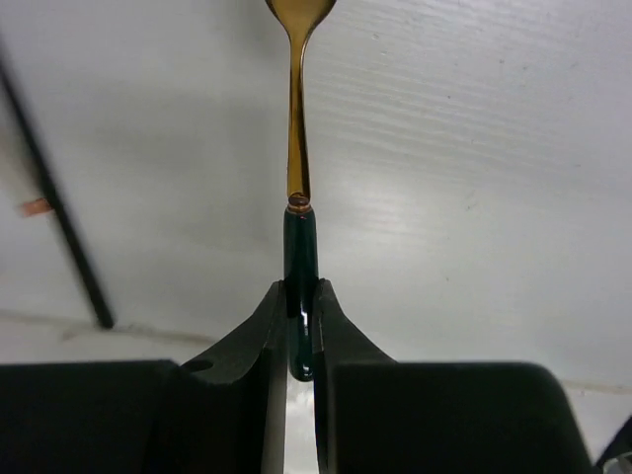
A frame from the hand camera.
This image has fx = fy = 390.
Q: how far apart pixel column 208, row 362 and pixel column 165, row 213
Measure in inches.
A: Just about 4.9in.
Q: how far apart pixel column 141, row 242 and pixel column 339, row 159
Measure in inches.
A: Just about 4.0in.
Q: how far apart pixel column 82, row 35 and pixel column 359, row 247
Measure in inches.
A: Just about 5.7in.
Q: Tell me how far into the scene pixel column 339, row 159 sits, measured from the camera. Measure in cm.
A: I'd say 17.3cm.
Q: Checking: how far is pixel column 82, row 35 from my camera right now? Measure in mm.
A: It's 149mm away.
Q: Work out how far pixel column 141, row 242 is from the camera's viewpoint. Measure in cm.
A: Roughly 18.6cm from the viewpoint.
